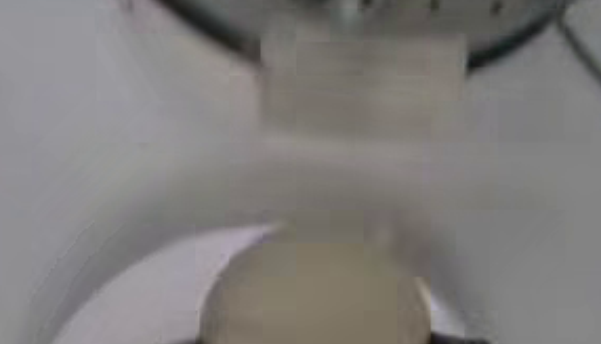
Prompt: How far away does pixel (301, 175) sit from the point where this was shot? Tell me briefly.
Response: The camera sees pixel (301, 175) at a depth of 18.9 in.

Prompt: What distance separates pixel (66, 89) from the camera? Tell me briefly.
Response: The range from the camera to pixel (66, 89) is 18.2 in.

Prompt: Of pixel (3, 269) and pixel (372, 280), which has the smaller depth? Tell me briefly.
Response: Of pixel (3, 269) and pixel (372, 280), the camera is closer to pixel (372, 280).

